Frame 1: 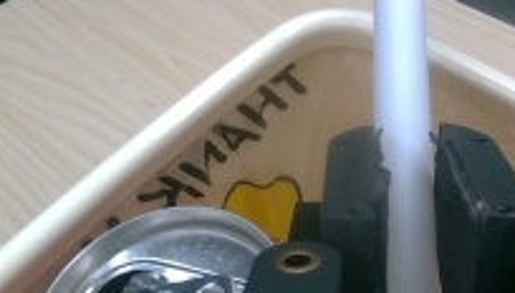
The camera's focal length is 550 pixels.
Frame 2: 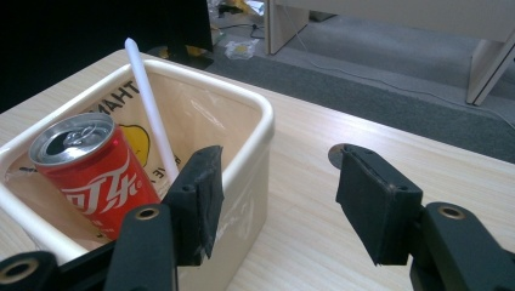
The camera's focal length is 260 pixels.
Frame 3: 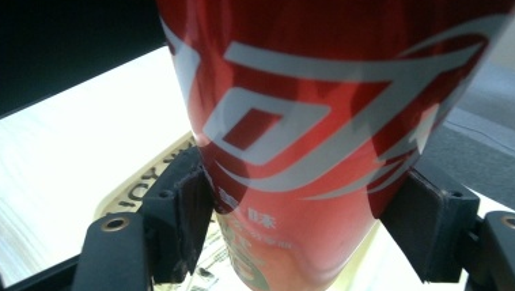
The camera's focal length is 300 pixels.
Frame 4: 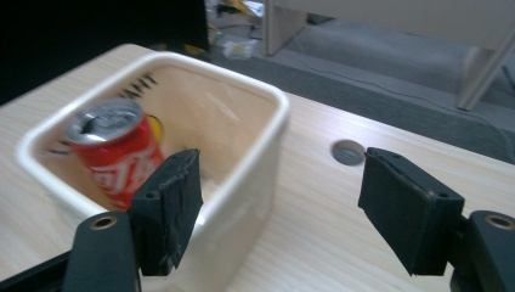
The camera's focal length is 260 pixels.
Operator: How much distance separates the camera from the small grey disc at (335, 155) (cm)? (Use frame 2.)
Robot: 35.3 centimetres
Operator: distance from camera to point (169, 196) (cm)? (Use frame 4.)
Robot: 7.0 centimetres
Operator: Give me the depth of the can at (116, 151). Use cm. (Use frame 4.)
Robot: 18.1 centimetres
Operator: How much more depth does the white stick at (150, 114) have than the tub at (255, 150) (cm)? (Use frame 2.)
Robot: 3.9 centimetres
